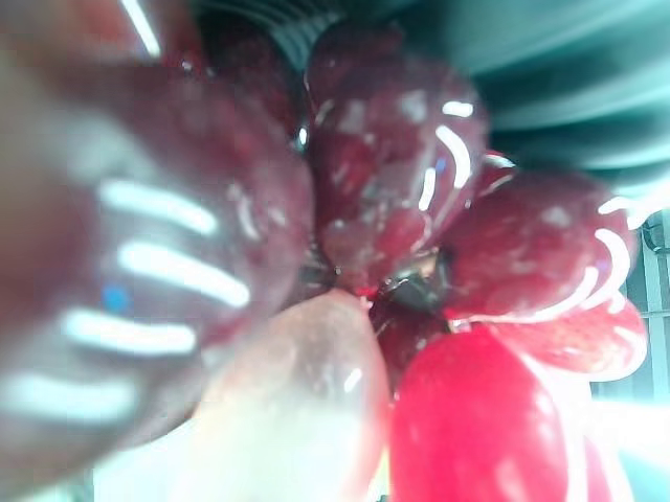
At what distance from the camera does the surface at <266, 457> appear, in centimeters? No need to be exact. Roughly 5 centimeters from the viewpoint.
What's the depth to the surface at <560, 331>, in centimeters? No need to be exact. 7 centimeters, roughly.
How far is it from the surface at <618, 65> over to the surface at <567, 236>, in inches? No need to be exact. That's roughly 1 inch.
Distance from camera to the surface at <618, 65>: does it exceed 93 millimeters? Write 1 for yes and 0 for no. 0
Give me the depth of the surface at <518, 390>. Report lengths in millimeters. 56 millimeters, roughly.
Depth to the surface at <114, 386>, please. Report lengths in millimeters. About 39 millimeters from the camera.
